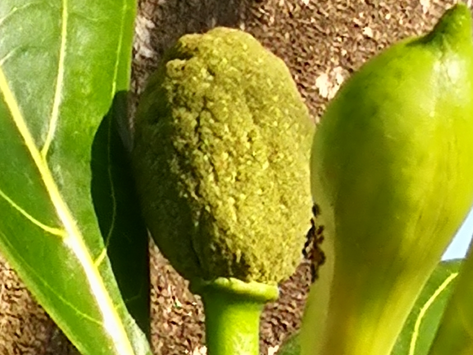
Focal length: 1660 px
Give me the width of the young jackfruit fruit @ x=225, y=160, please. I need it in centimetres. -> Maybe 3.0cm.
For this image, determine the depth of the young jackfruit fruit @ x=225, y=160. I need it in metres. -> I'd estimate 0.281m.
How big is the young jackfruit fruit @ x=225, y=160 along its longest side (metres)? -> Around 0.042m long.
